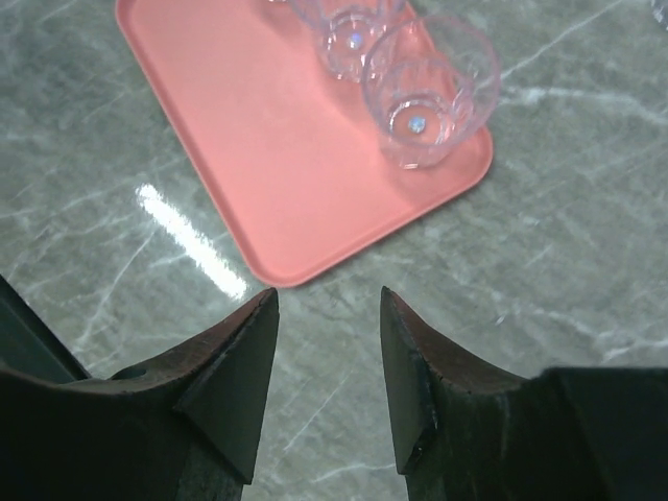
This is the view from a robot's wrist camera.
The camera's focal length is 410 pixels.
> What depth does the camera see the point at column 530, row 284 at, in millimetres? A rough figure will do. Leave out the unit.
327
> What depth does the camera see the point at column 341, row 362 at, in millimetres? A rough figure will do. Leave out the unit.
336
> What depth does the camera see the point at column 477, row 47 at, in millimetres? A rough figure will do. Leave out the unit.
340
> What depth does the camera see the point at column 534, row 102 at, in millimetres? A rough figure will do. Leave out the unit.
334
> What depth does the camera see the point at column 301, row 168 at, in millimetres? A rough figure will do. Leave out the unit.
344
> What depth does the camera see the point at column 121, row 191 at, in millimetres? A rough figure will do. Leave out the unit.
360
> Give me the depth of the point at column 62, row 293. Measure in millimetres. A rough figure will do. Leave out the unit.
360
